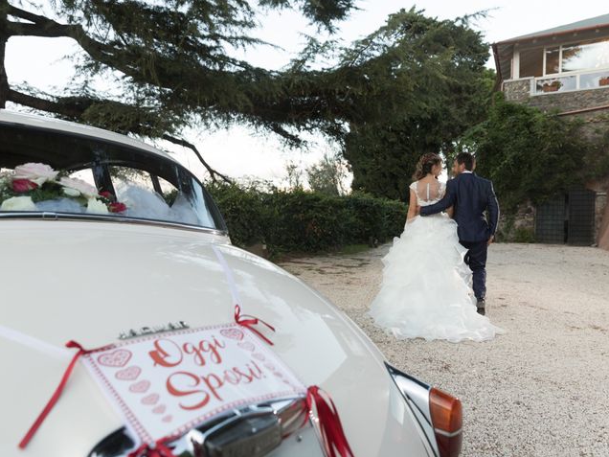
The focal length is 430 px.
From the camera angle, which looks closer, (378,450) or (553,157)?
(378,450)

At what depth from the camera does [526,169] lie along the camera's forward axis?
1733cm

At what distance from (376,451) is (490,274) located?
27.3 feet

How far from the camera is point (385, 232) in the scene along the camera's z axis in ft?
51.9

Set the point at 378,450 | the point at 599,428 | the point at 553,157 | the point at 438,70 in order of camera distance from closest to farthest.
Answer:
the point at 378,450
the point at 599,428
the point at 438,70
the point at 553,157

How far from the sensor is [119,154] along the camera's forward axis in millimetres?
2387

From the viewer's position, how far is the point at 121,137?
2.44m

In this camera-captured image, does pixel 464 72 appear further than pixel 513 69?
No

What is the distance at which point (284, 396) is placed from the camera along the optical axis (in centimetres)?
99

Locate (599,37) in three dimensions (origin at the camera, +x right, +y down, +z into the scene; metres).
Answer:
(12.98, -8.38, 18.99)

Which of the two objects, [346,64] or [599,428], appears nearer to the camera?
[599,428]

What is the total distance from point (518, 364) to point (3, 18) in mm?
8044

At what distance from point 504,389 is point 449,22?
22.6ft

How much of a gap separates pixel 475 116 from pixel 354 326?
2530 cm

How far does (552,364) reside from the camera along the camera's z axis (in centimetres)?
361

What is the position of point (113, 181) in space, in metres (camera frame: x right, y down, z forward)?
(-1.04, -0.26, 2.35)

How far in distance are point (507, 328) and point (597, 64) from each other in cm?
1996

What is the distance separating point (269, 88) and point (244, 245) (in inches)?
143

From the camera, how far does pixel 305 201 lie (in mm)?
11571

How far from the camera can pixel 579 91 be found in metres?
18.4

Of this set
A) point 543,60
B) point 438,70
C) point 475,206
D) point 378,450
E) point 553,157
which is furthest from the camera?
point 543,60

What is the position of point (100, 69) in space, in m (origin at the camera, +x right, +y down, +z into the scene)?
(-3.38, -2.63, 7.15)

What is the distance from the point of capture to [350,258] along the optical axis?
11.3m
